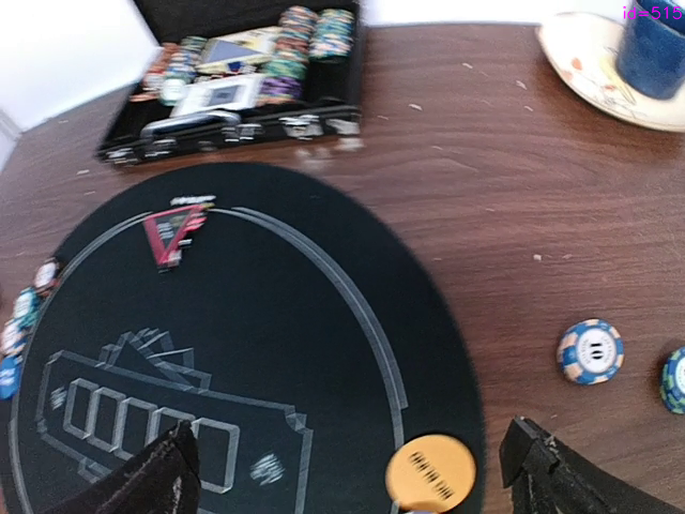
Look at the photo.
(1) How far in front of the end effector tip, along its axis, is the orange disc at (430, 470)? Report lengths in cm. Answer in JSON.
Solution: {"result_cm": 5.2}
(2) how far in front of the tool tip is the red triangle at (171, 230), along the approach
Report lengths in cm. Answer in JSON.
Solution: {"result_cm": 20.2}
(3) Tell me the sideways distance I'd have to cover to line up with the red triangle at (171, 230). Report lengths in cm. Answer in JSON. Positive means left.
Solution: {"left_cm": 15.1}
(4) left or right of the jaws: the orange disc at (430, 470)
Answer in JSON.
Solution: {"result": "right"}
